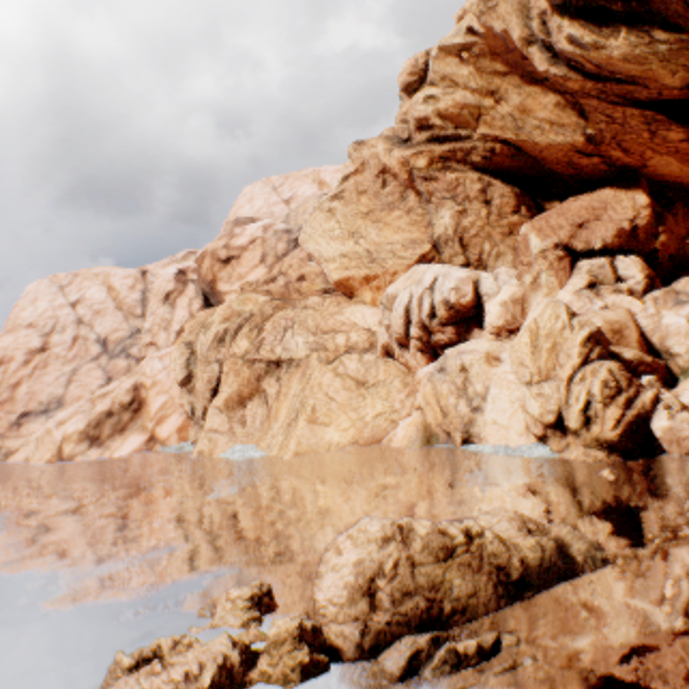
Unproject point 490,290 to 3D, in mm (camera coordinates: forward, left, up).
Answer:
(53885, -11384, 4468)

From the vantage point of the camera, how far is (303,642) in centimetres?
1690

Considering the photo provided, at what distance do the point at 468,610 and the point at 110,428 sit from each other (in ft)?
223

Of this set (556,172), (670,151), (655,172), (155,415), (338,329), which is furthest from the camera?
(155,415)

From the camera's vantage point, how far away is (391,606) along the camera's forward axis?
18.1 meters

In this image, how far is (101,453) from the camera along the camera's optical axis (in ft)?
256

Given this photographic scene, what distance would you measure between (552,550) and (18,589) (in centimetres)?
2056

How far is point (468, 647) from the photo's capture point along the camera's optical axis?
1635 centimetres

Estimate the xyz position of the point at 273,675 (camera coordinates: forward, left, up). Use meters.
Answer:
(16.84, 1.65, -7.44)

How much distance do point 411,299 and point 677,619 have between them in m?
41.1

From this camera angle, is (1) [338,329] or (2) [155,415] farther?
(2) [155,415]

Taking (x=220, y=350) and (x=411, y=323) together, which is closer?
(x=411, y=323)

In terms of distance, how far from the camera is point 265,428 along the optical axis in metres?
62.2

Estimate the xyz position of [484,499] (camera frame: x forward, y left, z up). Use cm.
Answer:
(3167, -614, -660)

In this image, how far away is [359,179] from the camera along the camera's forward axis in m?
66.9

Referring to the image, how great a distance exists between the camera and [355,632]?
1743cm

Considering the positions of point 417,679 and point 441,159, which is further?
point 441,159

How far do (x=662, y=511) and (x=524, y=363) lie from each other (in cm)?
1469

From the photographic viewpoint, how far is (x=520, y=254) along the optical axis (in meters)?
49.6

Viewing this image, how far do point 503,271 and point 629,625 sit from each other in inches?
1458

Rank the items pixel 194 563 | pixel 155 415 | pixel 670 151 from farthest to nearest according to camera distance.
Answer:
pixel 155 415 → pixel 670 151 → pixel 194 563

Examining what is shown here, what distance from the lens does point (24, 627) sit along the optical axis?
23.4 meters

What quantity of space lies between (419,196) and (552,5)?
80.2 feet
